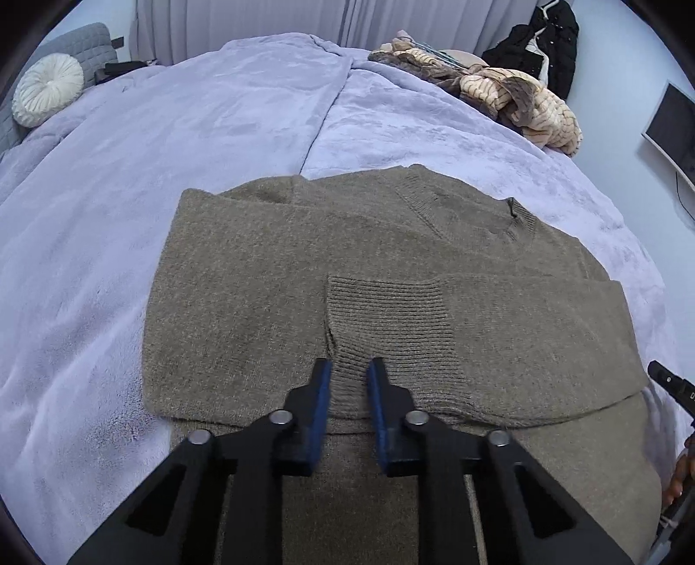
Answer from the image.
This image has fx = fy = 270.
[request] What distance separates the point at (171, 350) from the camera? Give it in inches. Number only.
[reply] 4.4
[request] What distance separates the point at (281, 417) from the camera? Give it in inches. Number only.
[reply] 3.1
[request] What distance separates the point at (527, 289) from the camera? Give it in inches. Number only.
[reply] 7.2
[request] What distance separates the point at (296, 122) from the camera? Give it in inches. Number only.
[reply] 10.7
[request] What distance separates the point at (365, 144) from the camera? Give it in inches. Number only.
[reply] 10.3
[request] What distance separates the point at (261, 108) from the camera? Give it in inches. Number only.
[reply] 11.2
